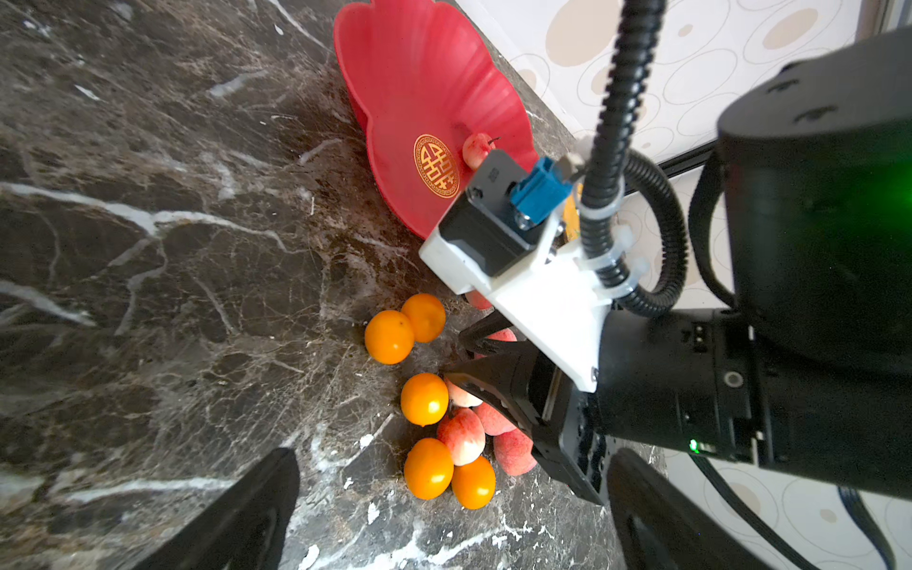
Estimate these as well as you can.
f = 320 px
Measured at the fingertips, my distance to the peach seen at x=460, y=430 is 14 cm.
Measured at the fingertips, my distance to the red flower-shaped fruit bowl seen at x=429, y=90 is 32 cm.
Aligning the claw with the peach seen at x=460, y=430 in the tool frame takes 1 cm right and 10 cm down.
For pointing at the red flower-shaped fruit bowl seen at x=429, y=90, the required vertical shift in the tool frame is up.
